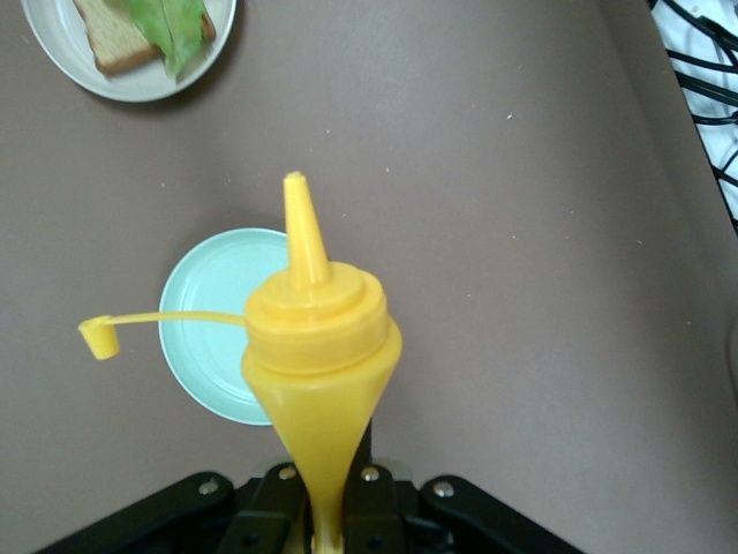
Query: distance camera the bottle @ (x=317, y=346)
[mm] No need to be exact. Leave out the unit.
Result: 116
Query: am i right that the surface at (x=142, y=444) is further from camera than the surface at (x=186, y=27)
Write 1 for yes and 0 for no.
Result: 1
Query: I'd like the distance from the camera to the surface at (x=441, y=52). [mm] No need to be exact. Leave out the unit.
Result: 421
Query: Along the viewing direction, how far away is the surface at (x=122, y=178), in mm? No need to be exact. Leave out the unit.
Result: 454
